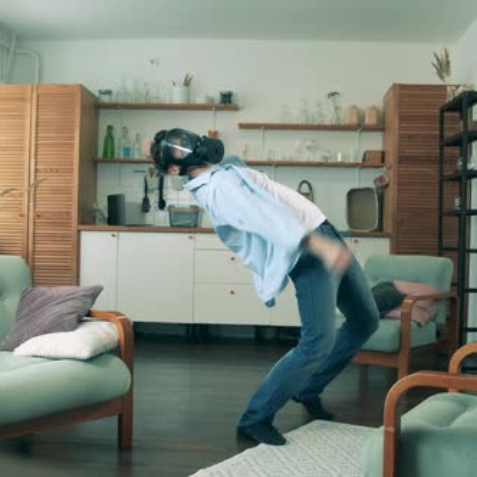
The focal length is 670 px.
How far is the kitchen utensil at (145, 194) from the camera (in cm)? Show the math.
Endpoints: (145, 175), (145, 213)
Actual size ≈ 36.2 cm
Size in the image = 213 − 175 = 38 px
Depth = focal length × actual size ÷ size in the image = 670 × 36.2 ÷ 38 = 638.3 cm
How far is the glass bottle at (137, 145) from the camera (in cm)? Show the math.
Endpoints: (135, 132), (138, 158)
Actual size ≈ 24.5 cm
Size in the image = √((138 − 135)² + (158 − 132)²) = 26 px
Depth = focal length × actual size ÷ size in the image = 670 × 24.5 ÷ 26 = 631.3 cm
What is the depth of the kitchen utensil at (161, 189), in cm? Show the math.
Endpoints: (161, 173), (161, 210)
Actual size ≈ 34.4 cm
Size in the image = 210 − 173 = 37 px
Depth = focal length × actual size ÷ size in the image = 670 × 34.4 ÷ 37 = 622.9 cm
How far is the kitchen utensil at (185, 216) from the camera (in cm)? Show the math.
Endpoints: (168, 216), (200, 216)
Actual size ≈ 28.8 cm
Size in the image = 200 − 168 = 32 px
Depth = focal length × actual size ÷ size in the image = 670 × 28.8 ÷ 32 = 603.0 cm
